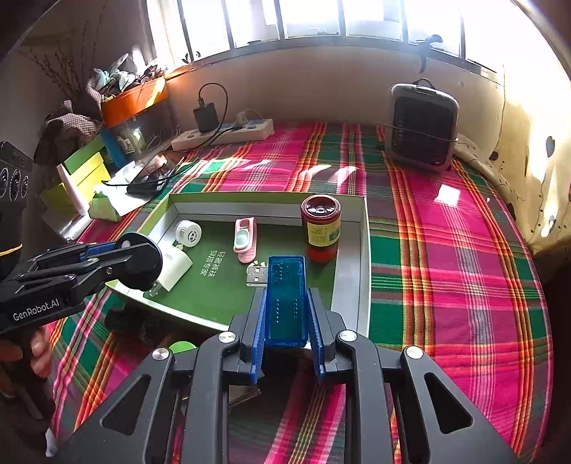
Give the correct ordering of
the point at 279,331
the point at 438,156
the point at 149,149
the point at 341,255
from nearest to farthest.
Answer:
1. the point at 279,331
2. the point at 341,255
3. the point at 438,156
4. the point at 149,149

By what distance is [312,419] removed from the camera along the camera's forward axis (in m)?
0.113

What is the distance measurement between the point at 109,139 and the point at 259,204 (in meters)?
0.586

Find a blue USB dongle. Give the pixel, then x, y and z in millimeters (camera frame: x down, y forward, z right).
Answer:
(286,297), at (32, 120, 1)

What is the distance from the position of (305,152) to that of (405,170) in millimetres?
172

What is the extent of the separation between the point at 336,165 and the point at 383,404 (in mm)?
324

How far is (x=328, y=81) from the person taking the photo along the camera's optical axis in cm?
39.8

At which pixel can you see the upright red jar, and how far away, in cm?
[320,227], 16.3 cm

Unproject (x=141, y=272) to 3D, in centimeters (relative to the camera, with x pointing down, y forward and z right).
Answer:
(2.3, 13.0, -10.0)

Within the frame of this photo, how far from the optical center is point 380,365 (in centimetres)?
6.1

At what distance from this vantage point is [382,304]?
0.164 meters

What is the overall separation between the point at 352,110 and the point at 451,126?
0.268 m

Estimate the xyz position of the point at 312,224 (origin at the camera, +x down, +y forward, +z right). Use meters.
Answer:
(-0.011, 0.163, 0.021)

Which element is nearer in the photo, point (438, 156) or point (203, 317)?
point (203, 317)

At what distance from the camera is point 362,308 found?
0.150 metres

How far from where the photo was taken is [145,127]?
489mm

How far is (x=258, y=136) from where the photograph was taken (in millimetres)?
419

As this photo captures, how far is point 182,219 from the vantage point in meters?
0.273

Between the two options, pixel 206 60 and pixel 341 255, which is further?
pixel 206 60
